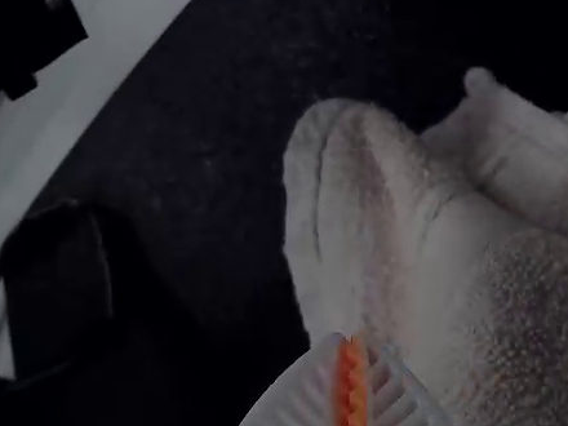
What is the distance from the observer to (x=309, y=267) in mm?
210

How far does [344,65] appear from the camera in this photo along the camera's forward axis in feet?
0.97

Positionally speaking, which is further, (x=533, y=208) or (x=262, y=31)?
(x=262, y=31)

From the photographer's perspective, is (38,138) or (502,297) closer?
(502,297)

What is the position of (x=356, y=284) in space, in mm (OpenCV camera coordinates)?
(19, 19, 191)

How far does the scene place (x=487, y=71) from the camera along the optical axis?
22.3 centimetres

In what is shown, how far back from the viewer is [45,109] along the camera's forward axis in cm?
55.3

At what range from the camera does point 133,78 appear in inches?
16.95

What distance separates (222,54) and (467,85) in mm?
172

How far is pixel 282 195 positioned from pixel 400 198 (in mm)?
111

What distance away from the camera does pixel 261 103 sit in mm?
326

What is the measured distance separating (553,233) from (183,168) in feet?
0.72

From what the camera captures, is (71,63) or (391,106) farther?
(71,63)

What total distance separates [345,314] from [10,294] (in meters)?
0.33

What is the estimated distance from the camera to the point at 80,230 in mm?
401

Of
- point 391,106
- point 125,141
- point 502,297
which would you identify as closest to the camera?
point 502,297

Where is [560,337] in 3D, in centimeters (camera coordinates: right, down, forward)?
(5.8, 2.6, 14.1)

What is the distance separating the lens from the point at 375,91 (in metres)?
0.28

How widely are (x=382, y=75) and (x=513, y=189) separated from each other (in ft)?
0.36

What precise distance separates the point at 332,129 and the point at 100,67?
1.080ft

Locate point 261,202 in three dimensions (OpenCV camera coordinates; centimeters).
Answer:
(-0.9, -0.5, 30.0)

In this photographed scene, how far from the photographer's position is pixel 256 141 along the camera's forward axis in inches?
12.51

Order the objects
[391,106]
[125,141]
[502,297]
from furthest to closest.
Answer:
[125,141] → [391,106] → [502,297]
